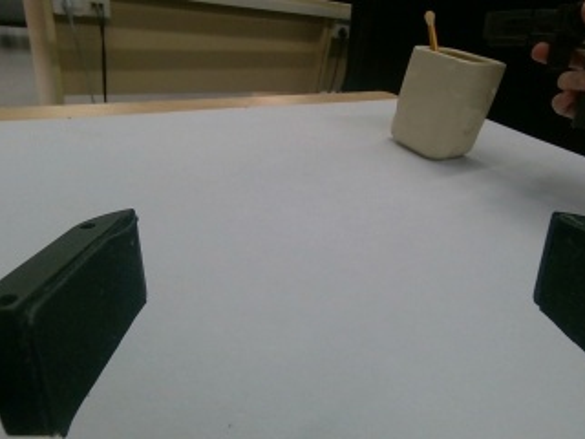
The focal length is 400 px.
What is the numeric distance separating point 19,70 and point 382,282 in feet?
10.035

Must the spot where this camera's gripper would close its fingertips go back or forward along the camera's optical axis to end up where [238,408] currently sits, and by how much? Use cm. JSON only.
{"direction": "forward", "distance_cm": 5.5}

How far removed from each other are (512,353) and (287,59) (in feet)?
6.017

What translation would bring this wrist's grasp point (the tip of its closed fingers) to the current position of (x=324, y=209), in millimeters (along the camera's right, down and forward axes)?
(14, -10, 207)

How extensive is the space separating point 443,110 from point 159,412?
15.17 inches

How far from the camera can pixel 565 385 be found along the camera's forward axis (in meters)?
0.205

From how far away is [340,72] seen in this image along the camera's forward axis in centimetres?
202.4

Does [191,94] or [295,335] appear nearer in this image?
[295,335]

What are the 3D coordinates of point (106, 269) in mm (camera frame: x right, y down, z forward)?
(-36, 10, 78)

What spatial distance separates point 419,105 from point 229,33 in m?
1.418

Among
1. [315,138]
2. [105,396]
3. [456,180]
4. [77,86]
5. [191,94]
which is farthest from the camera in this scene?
[191,94]

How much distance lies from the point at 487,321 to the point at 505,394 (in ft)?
0.167

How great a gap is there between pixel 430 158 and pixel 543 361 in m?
0.273

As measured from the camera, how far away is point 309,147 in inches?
16.63

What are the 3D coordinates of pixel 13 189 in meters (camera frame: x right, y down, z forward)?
(-0.190, -0.021, 0.271)

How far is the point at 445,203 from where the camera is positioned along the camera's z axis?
36.1 cm

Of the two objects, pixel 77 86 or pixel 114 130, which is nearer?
pixel 114 130

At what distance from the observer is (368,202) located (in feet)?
1.116

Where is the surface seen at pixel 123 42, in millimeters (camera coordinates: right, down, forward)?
(-614, -642, 1443)

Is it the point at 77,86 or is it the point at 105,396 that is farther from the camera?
the point at 77,86

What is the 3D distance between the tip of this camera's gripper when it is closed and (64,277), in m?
0.067

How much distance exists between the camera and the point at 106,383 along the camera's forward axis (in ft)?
0.543

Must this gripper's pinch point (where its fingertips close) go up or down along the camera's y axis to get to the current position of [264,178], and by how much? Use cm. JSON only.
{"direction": "up", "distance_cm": 3.8}

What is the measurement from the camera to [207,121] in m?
0.440

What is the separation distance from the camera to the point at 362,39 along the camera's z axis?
1586mm

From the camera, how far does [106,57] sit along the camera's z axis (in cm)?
143.8

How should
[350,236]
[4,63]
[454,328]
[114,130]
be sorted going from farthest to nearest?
[4,63], [114,130], [350,236], [454,328]
